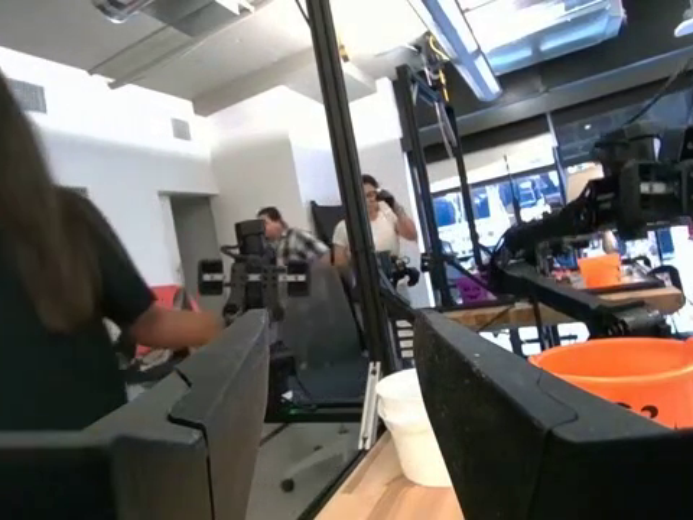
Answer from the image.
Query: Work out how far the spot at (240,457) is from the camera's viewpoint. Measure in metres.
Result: 0.08 m.
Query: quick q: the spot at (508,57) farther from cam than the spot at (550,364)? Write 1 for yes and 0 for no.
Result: 1
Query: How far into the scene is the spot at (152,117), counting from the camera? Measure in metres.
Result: 3.78 m.
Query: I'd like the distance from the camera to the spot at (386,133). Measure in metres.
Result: 4.08 m.
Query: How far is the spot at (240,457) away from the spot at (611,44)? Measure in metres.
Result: 5.04 m.
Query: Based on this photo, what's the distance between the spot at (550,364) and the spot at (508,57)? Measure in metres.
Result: 4.05 m.
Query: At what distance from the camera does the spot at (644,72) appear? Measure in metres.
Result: 4.10 m.
